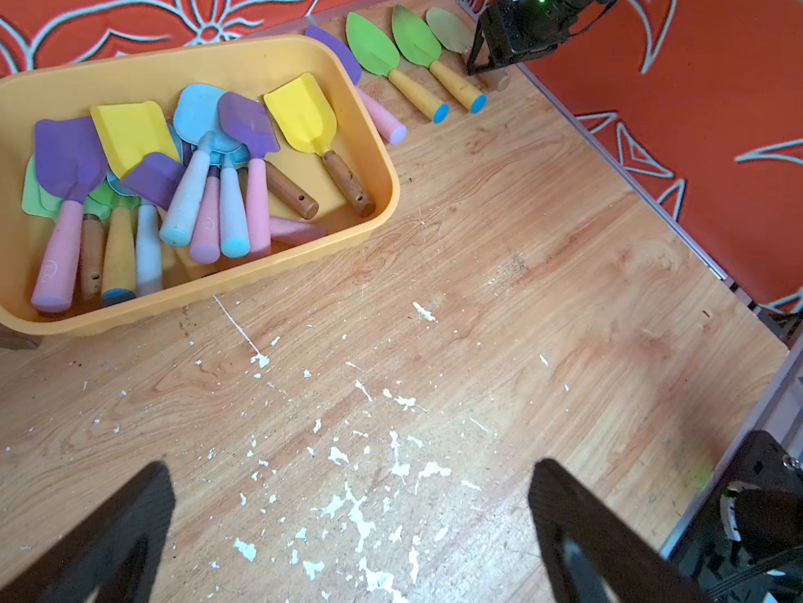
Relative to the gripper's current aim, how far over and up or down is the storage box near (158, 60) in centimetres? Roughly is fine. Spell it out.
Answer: Nineteen centimetres to the left, then nine centimetres up
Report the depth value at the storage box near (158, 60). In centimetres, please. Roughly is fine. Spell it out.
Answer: Thirty-eight centimetres
